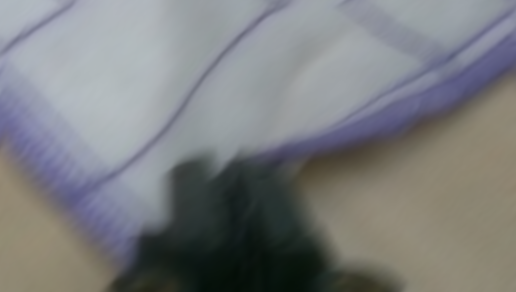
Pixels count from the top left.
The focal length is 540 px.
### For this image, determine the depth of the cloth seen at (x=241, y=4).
around 14.1 centimetres

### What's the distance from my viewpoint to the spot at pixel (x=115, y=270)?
around 11.3 centimetres

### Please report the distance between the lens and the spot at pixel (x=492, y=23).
around 14.3 centimetres

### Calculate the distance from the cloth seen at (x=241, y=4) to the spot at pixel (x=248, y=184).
around 6.6 centimetres

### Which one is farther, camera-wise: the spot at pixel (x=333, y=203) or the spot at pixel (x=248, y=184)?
the spot at pixel (x=333, y=203)

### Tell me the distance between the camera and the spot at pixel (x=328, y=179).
around 12.4 centimetres

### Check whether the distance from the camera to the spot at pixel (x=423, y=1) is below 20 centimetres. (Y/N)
Y

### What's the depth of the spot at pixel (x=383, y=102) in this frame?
around 13.2 centimetres

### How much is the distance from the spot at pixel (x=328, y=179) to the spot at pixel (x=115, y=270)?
around 5.1 centimetres

